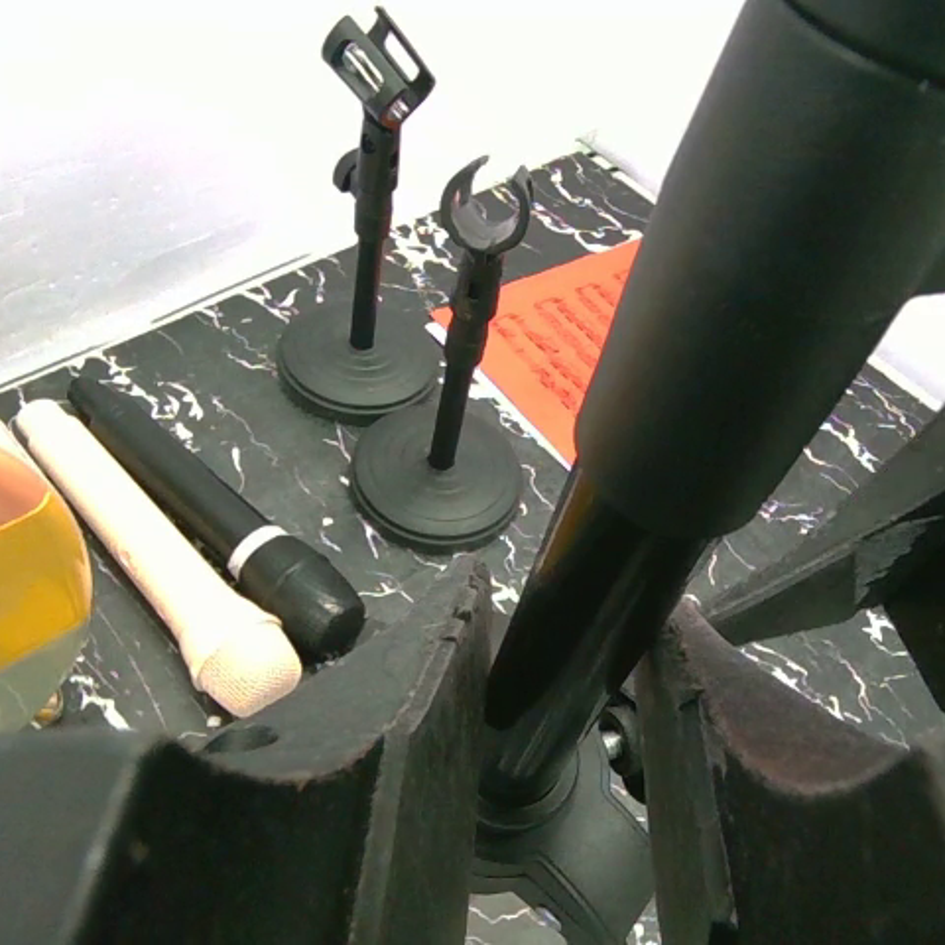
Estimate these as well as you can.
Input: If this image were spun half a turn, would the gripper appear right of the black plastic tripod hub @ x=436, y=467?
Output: no
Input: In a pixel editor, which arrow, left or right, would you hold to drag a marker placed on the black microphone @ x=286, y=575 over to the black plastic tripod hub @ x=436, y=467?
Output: right
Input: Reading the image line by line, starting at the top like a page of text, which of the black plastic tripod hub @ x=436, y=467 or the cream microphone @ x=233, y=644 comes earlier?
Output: the black plastic tripod hub
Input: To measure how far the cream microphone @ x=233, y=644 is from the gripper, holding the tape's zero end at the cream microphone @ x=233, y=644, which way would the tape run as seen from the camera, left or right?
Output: right
